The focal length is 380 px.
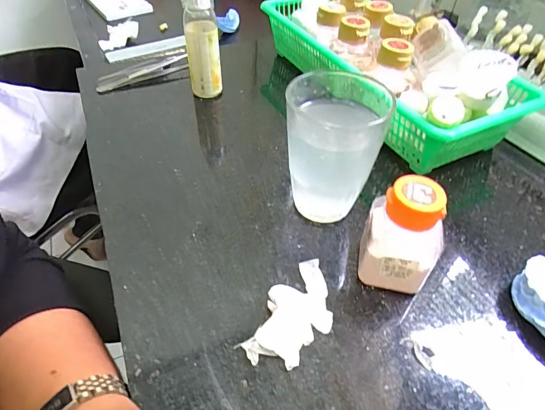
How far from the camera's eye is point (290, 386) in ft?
0.671

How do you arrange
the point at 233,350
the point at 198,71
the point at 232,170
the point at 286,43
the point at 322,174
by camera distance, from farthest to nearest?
the point at 286,43, the point at 198,71, the point at 232,170, the point at 322,174, the point at 233,350

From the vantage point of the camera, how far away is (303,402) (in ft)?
0.654

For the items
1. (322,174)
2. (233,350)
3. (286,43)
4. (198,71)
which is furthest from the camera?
(286,43)

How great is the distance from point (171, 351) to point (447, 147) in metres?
0.253

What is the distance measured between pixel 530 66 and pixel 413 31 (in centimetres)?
11.3

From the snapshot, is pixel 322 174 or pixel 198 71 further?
pixel 198 71

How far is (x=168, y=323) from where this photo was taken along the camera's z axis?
0.229m

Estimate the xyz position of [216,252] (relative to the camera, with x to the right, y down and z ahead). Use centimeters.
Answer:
(-4.0, 3.4, 26.5)

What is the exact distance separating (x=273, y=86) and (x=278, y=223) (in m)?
0.280

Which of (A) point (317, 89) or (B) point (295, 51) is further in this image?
(B) point (295, 51)

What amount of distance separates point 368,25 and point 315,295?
0.263 metres

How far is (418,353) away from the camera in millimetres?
217

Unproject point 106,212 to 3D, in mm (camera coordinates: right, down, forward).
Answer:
(-125, 6, 283)

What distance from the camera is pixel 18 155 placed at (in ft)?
2.167

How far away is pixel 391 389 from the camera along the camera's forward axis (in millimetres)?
204

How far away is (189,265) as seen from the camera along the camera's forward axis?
0.259 metres

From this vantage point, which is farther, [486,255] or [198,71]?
[198,71]

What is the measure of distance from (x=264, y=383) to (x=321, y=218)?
0.122 meters

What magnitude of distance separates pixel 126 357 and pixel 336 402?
0.119m

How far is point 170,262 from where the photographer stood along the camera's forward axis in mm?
258

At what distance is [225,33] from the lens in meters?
0.694

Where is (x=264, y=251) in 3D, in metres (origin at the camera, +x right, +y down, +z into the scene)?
(-0.005, 0.033, 0.266)
